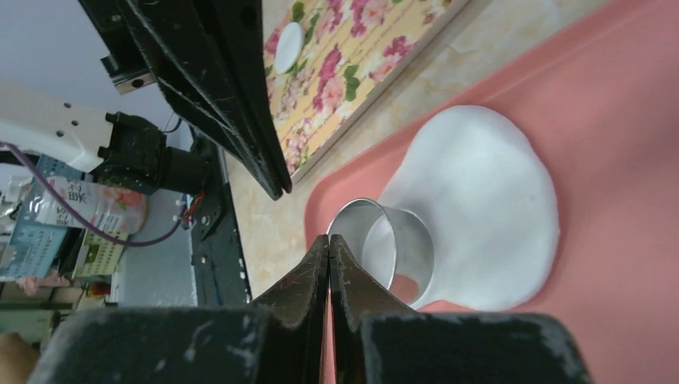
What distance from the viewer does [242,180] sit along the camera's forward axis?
451 millimetres

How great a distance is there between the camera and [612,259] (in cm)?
15.3

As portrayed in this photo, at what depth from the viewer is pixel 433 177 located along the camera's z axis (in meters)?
0.219

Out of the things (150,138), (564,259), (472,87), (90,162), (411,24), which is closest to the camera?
(564,259)

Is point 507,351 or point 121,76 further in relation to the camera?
point 121,76

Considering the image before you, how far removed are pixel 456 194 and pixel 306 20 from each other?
0.302 m

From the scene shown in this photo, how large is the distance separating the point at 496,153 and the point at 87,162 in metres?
0.438

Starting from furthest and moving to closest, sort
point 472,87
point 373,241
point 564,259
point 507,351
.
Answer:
point 373,241, point 472,87, point 564,259, point 507,351

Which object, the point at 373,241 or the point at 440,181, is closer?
the point at 440,181

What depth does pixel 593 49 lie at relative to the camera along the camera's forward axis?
17.5cm

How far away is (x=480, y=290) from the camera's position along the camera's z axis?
18.6 cm

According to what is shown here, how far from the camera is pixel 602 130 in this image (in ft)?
0.543

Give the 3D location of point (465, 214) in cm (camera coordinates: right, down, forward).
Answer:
(7.2, 1.2, 19.8)

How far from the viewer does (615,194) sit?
15.6cm

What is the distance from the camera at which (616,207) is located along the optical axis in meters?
0.155

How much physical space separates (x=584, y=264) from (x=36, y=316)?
5.811 metres

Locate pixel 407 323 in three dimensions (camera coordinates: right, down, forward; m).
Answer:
(0.008, 0.014, 0.039)

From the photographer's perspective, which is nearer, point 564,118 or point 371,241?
point 564,118

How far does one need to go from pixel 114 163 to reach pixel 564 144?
1.494ft

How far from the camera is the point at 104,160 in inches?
15.98

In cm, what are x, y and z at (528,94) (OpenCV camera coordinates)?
(10.7, -5.7, 19.5)

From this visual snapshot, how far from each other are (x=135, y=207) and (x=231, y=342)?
81.7cm

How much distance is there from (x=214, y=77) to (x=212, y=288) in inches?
14.22
